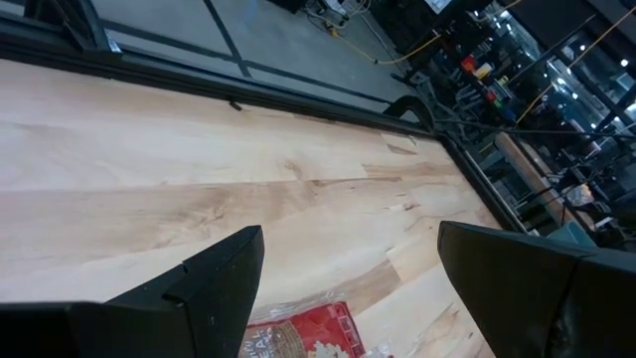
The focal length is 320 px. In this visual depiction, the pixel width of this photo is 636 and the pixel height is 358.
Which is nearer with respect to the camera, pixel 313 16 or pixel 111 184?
pixel 111 184

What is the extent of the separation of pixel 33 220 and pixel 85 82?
0.362ft

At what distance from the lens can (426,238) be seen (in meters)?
0.420

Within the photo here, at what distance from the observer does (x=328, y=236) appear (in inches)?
11.55

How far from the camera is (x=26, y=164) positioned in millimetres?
165

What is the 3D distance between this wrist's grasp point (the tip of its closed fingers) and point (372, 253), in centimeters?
22.3

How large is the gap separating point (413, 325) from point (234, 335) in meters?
0.258

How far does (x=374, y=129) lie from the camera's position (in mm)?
517

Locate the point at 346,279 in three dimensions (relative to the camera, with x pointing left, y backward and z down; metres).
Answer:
(-0.022, -0.276, 0.083)

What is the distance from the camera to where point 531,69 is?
3.049m

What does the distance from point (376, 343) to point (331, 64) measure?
7.656ft

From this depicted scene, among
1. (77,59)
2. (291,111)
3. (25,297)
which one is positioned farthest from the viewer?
(291,111)

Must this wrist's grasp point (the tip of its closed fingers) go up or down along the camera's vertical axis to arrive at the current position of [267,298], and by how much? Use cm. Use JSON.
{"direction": "down", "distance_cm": 5.8}

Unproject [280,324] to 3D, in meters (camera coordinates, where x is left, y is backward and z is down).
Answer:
(0.025, -0.197, 0.087)

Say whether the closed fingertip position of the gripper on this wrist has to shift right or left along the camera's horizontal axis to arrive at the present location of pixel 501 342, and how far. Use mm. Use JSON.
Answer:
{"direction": "right", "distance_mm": 33}

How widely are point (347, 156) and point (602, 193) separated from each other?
9.564 feet

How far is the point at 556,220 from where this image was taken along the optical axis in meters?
1.578

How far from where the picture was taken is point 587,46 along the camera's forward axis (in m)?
2.998

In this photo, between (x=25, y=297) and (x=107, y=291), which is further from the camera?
(x=107, y=291)

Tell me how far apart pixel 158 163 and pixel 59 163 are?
2.15 inches

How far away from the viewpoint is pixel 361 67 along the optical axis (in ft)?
9.241

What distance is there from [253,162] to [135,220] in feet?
0.383

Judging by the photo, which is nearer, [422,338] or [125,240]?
[125,240]

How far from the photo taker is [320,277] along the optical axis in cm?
25.7

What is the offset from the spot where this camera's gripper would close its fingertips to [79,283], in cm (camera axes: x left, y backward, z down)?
(12.4, -4.2, 2.9)

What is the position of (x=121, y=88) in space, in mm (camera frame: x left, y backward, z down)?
(147, -235, -70)

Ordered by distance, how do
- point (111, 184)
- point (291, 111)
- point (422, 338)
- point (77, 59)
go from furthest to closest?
point (291, 111), point (422, 338), point (77, 59), point (111, 184)
